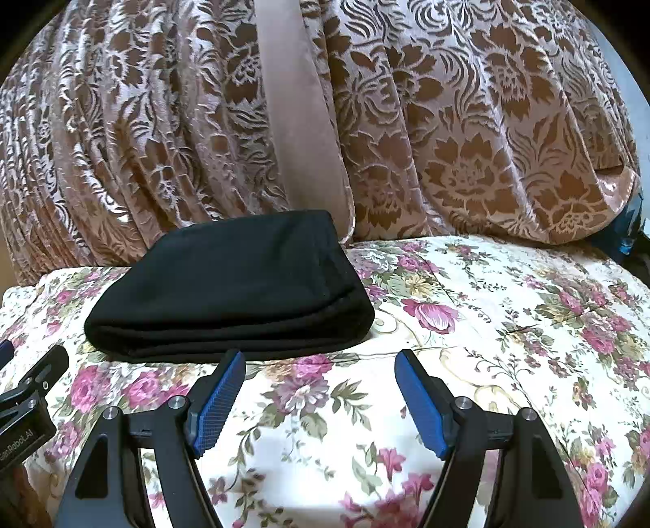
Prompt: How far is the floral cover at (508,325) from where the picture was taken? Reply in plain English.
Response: The camera is 0.225 m from the floral cover at (508,325).

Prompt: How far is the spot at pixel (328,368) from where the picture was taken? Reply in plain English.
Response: The camera is 0.203 m from the spot at pixel (328,368).

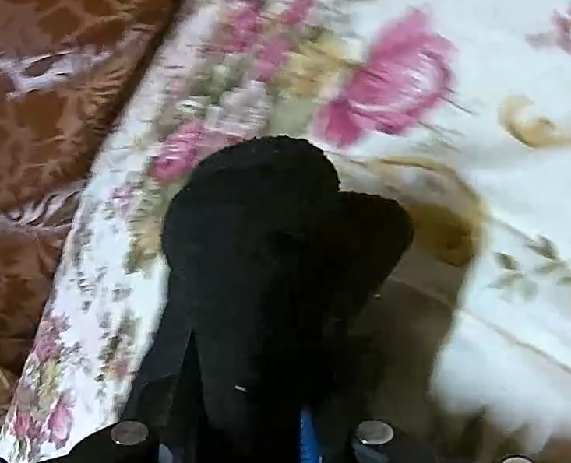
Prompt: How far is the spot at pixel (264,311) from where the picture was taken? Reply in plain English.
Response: The camera is 0.096 m from the spot at pixel (264,311).

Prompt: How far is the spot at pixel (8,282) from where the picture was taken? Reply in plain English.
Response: The camera is 0.545 m from the spot at pixel (8,282).

